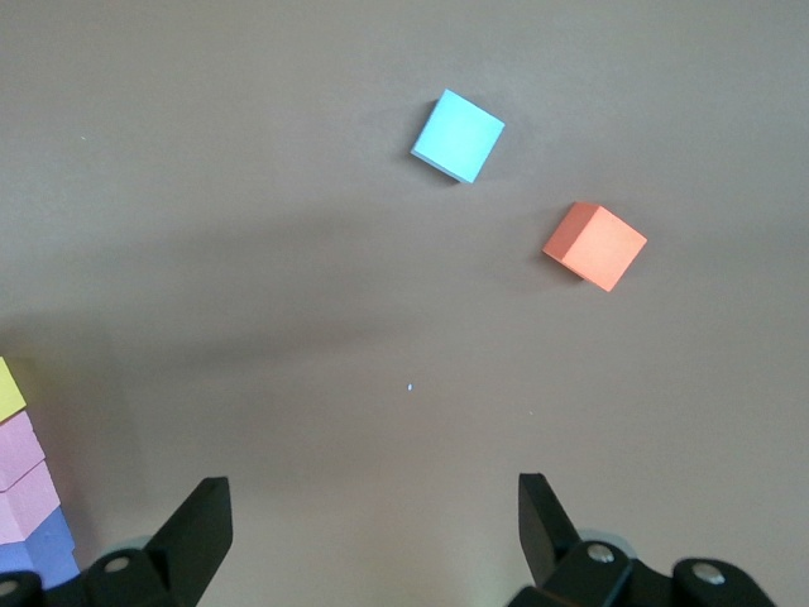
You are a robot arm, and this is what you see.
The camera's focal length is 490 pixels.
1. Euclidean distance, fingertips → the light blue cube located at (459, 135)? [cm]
34.1 centimetres
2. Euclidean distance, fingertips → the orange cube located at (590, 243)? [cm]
36.9 centimetres
